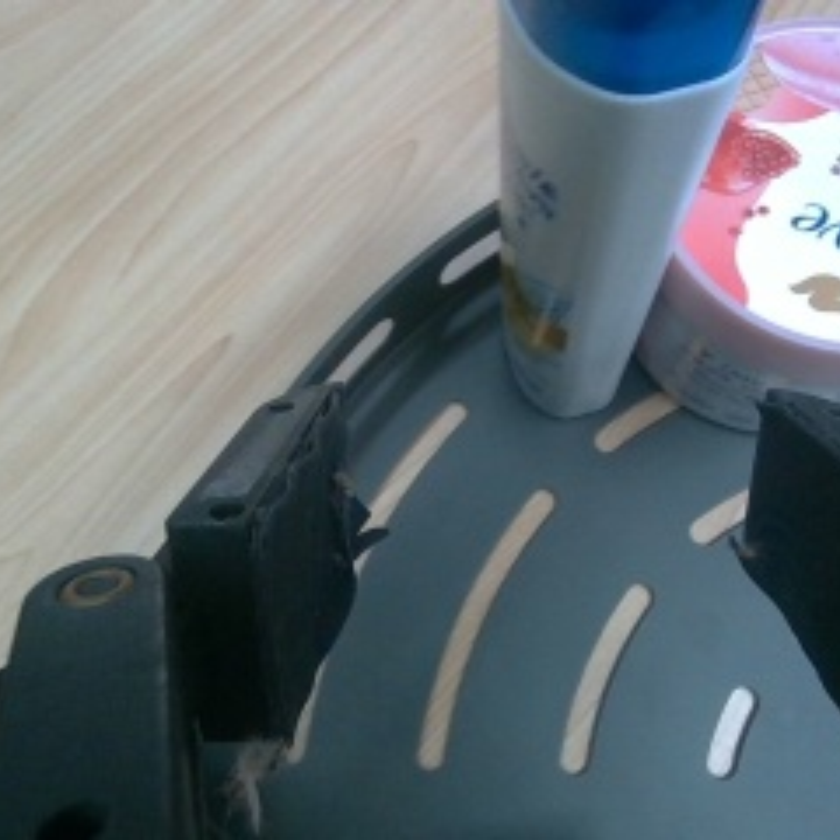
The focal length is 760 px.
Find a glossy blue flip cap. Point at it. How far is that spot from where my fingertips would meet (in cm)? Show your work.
Where the fingertips would meet: at (548, 471), depth ≈ 11.4 cm
Glossy blue flip cap: at (635, 43), depth ≈ 9.8 cm
Ahead = object depth - fingertip depth = 9.8 - 11.4 = -1.6 cm
Right of the fingertips ≈ 1.0 cm
Down from the fingertips ≈ -5.7 cm
Distance = √(ahead² + right² + down²) = √((-1.6)² + 1.0² + (-5.7)²) = 6.0 cm
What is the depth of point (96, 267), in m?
0.27
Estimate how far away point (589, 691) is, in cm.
22.0
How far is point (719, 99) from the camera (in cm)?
10.8
